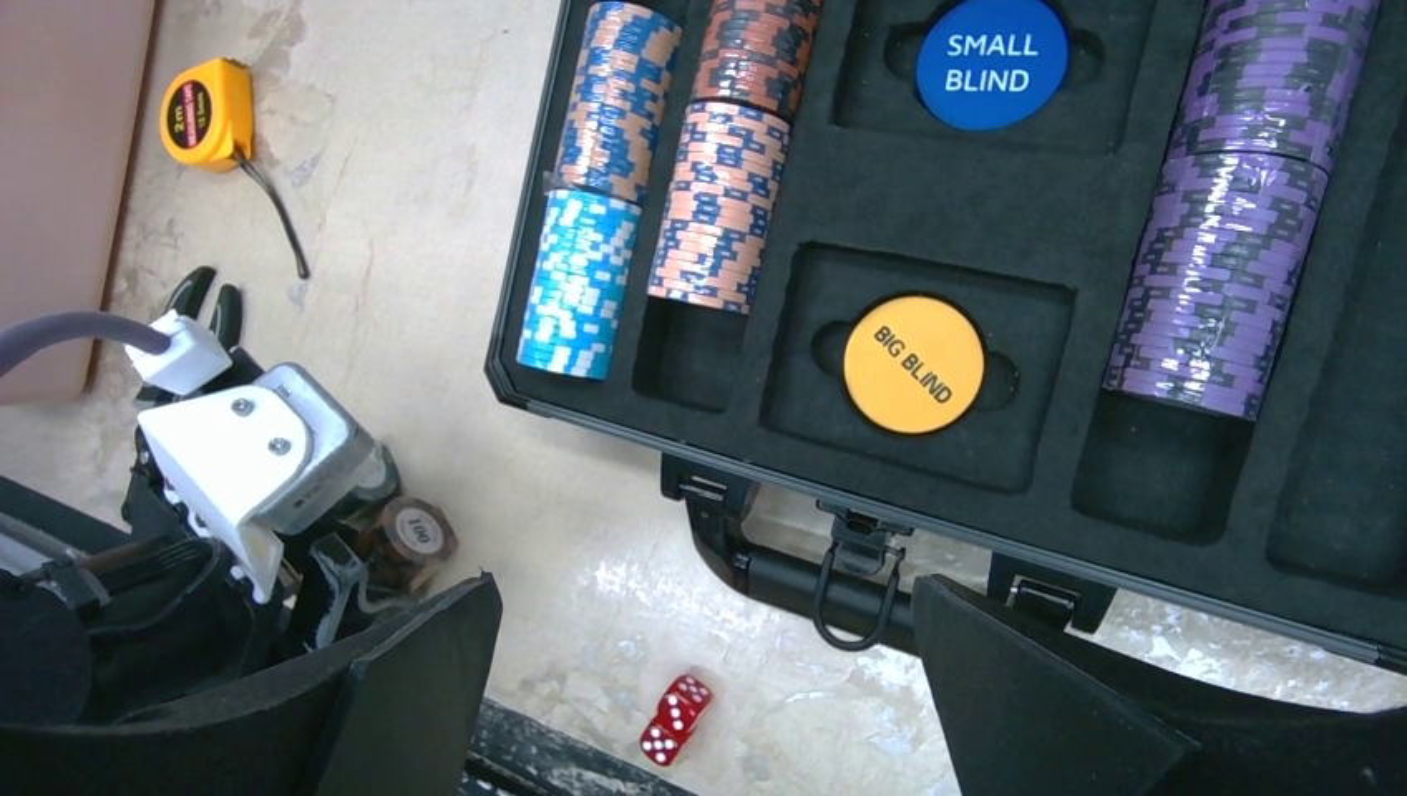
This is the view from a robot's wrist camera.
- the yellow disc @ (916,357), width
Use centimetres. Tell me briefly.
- Side to side, the width of the yellow disc @ (916,357) is about 4.7 cm.
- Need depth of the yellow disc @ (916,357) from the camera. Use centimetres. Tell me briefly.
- Looking through the camera, the yellow disc @ (916,357) is about 25.2 cm away.
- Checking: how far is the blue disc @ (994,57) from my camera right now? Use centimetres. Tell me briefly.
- The distance between the lens and the blue disc @ (994,57) is 24.2 cm.
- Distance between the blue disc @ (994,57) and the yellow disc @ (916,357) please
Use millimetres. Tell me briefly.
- A string stretched from the blue disc @ (994,57) to the yellow disc @ (916,357) would measure 105 mm.
